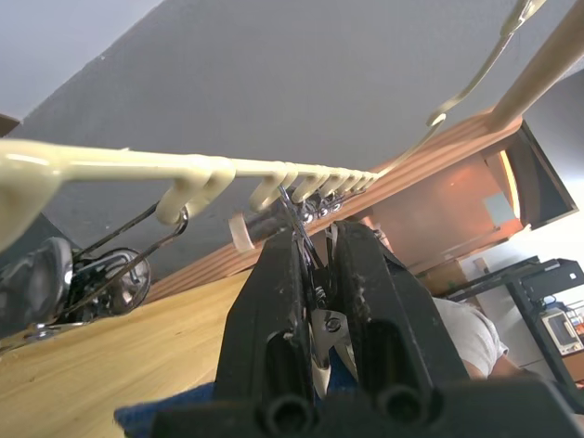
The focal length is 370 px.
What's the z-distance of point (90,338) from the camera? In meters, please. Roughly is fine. I'd say 0.31 m.
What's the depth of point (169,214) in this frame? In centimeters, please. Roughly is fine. Approximately 9 cm.
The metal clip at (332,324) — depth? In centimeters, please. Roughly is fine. Maybe 9 cm.
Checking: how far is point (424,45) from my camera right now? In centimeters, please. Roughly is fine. I'd estimate 70 cm.
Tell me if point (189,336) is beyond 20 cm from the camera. Yes.
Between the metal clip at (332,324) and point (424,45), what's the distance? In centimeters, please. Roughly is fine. I get 75 cm.
